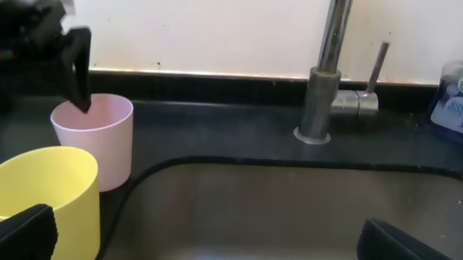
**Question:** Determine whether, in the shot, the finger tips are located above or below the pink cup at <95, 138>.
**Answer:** Below

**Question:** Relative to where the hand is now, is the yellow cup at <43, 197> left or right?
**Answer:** left

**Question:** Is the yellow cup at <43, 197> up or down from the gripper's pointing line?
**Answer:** down

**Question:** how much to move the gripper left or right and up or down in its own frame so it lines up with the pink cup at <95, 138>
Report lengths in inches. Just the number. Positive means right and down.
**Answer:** (-4.1, 2.9)

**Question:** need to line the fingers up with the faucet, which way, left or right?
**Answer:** right

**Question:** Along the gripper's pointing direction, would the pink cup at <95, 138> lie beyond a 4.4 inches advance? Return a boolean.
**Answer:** True

